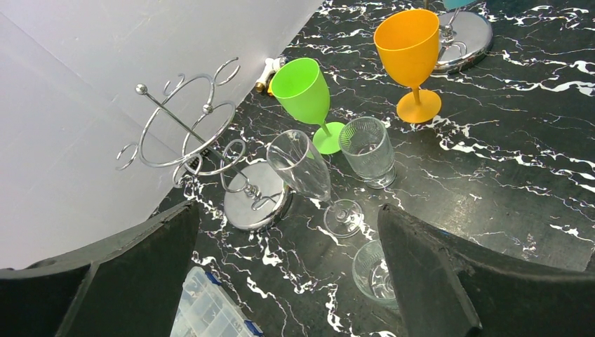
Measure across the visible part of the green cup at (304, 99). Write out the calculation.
Real size ~ 18.4 cm
Endpoints: (288, 62), (327, 153)
Apparent size = sqrt((327 - 288)**2 + (153 - 62)**2) = 99 px
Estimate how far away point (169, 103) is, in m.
0.660
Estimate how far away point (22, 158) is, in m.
0.518
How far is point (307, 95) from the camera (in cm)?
45.1
